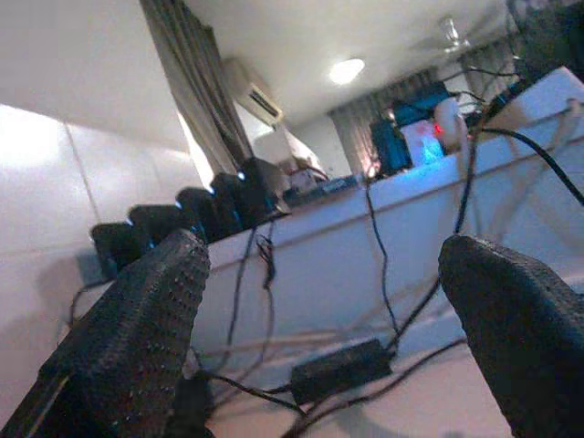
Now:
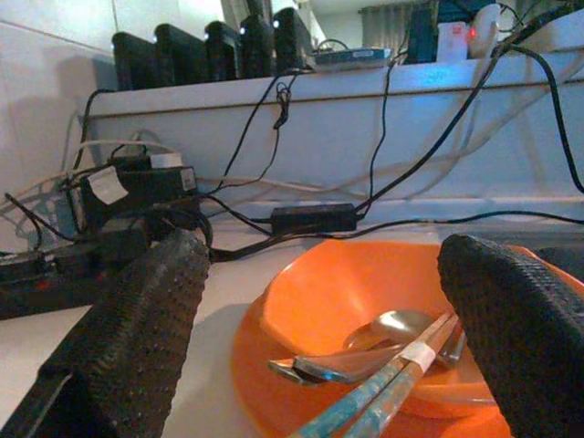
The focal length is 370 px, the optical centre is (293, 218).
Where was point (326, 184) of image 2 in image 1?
[341, 325]
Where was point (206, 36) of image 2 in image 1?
[179, 205]
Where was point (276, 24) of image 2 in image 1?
[241, 176]
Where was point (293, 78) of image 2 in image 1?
[270, 225]
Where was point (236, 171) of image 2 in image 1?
[240, 336]
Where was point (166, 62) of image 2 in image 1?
[145, 241]
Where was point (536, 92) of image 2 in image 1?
[533, 167]
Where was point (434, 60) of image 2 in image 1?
[410, 163]
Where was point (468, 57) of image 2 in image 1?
[444, 152]
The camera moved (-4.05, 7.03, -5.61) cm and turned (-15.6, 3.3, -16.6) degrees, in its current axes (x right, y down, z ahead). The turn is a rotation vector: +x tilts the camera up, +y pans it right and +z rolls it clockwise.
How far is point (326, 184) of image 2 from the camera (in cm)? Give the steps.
Same point in image 1: (341, 325)
Lens distortion: small
With the camera's turn undone = (341, 325) rotated by (15.6, -3.3, 16.6) degrees = (301, 228)
Shift in y = 228 - 184 = 44 px
Pixels from centre = 228 - 218 = 10 px
Depth = (focal length × move down - pixels from centre × move ahead) / shift = (370 × 7.03 - 10 × (-5.61)) / 44 = (2601.1 - (-56.1)) / 44 = 2657.2 / 44 = 60.4 cm
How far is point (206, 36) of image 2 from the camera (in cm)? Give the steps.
Same point in image 1: (179, 205)
Lens distortion: small
With the camera's turn undone = (179, 205) rotated by (15.6, -3.3, 16.6) degrees = (172, 62)
Shift in x = 172 - 206 = -34 px
Pixels from centre = 172 - 293 = -121 px
Depth = (focal length × move right - pixels from centre × move ahead) / shift = (370 × (-4.05) - (-121) × (-5.61)) / (-34) = (-1498.5 - 678.81) / (-34) = -2177.31 / (-34) = 64.0 cm
